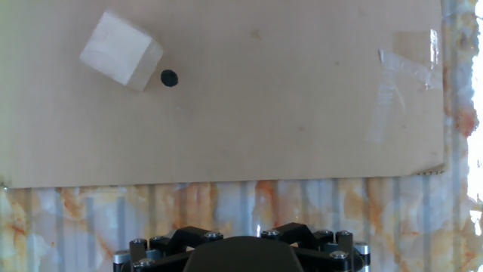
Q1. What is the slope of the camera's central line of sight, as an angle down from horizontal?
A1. Approx. 88 degrees

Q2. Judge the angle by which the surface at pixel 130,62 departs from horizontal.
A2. Approx. 3 degrees

